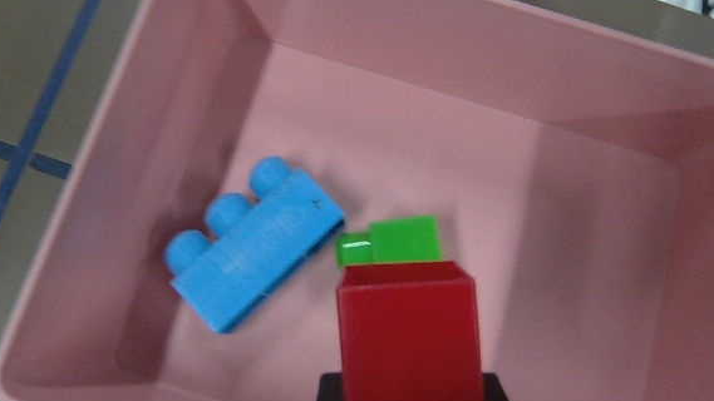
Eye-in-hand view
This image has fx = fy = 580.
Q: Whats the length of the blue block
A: 9.4 centimetres.
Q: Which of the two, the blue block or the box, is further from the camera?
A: The box.
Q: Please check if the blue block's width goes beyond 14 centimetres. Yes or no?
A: No.
